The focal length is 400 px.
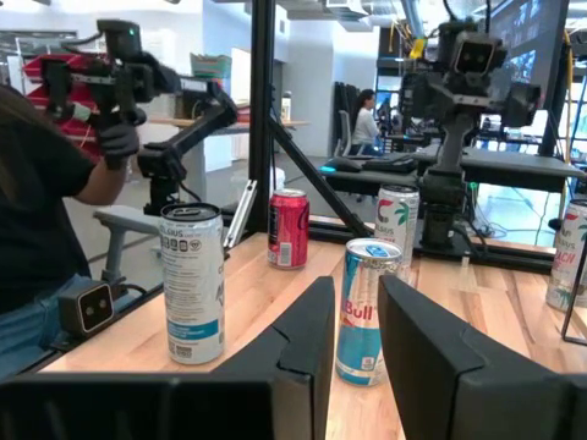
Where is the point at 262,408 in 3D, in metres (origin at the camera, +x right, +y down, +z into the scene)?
(-0.003, 0.017, 0.036)

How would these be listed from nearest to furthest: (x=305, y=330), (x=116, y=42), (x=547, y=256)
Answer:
(x=305, y=330) → (x=116, y=42) → (x=547, y=256)

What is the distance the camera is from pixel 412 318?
0.249ft

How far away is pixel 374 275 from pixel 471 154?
1039mm

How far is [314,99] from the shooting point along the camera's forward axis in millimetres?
4946

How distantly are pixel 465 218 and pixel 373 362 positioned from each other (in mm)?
459

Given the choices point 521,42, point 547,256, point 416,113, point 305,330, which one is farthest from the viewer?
point 521,42

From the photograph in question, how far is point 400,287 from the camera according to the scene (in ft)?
0.31

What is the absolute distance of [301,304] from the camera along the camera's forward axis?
0.280 ft

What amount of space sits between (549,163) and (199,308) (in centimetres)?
118.0

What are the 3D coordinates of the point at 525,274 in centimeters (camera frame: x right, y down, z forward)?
(40.9, 9.6, 66.6)

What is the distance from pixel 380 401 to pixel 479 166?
3.068ft

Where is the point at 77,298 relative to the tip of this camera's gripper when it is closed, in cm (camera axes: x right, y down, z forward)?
(-23.6, 6.1, 30.7)

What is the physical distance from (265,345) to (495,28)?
1521 millimetres

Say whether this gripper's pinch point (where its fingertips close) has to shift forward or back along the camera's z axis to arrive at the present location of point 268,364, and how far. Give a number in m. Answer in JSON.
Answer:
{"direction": "back", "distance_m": 0.047}

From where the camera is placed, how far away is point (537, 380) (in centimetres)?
3.8

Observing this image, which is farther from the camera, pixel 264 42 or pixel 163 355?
pixel 264 42

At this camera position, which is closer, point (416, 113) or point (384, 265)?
point (384, 265)

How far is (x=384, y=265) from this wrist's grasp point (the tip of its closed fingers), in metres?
0.24

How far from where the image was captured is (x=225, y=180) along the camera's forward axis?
3394 millimetres

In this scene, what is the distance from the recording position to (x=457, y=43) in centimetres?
51.5

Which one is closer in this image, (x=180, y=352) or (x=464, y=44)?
(x=180, y=352)

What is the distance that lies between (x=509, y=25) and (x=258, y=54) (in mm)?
875

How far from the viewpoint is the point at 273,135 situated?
76.1 centimetres

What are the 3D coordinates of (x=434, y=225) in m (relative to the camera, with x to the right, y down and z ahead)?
(0.263, 0.010, 0.717)

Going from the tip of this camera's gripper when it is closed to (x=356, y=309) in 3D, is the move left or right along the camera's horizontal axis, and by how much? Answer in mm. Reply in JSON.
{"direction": "right", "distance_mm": 38}

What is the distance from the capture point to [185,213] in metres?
0.37
